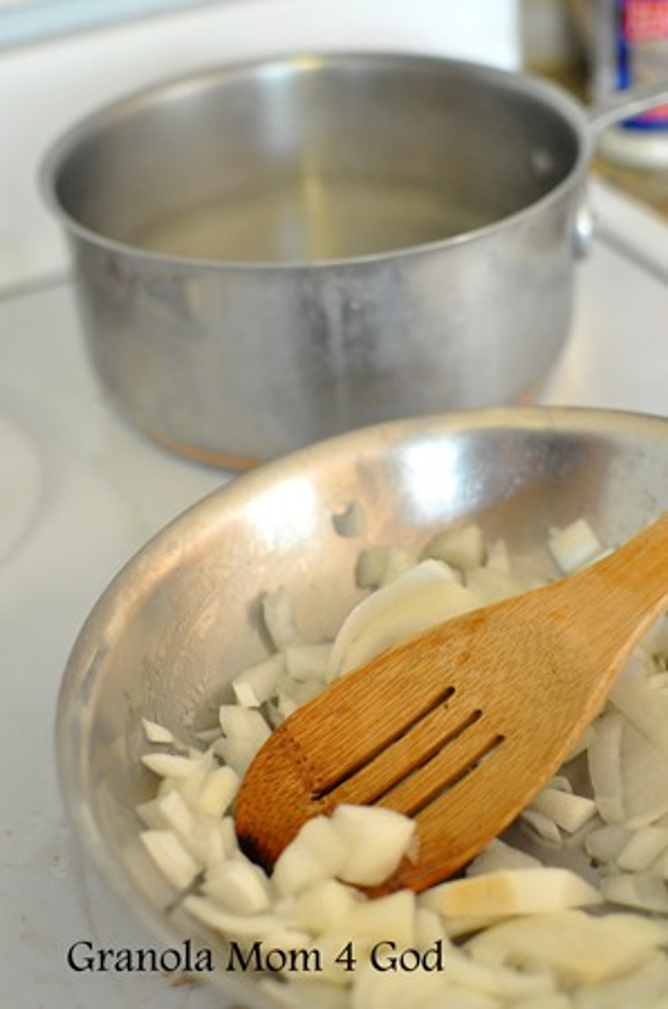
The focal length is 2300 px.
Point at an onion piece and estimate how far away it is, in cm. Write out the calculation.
Position in the image: (512, 893)
Endpoints: (422, 900), (597, 891)
Size in the image = sqrt((597 - 422)^2 + (900 - 891)^2) = 175 px
True size ≈ 4.5 cm
Distance from the camera = focal length * true size / size in the image = 2300 * 4.5 / 175 = 59.1 cm
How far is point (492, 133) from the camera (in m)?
0.84
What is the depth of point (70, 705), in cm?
60.5
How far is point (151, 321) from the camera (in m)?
0.74
